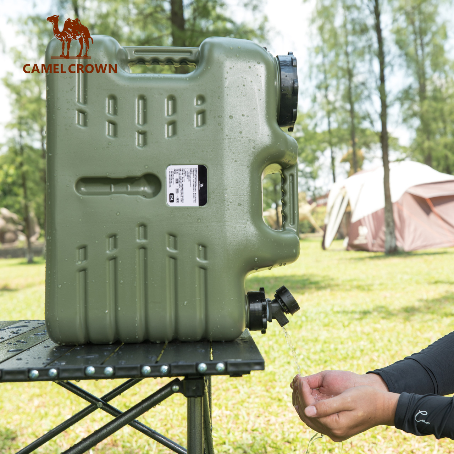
Distance (the black cap on top of container near (288,91), the surface at (208,308)): 356 mm.
estimated 3D distance, the green water container near (165,189) to the top carry handle near (163,56): 227 mm.
sensor-to-green water container near (165,189) distance: 896 mm.
estimated depth of the black cap on top of container near (288,91): 954 mm.
depth at the top carry handle near (163,56): 969 mm.
range the surface at (123,123) to the surface at (186,98): 98 mm.
measured depth of the surface at (224,220): 900 mm.
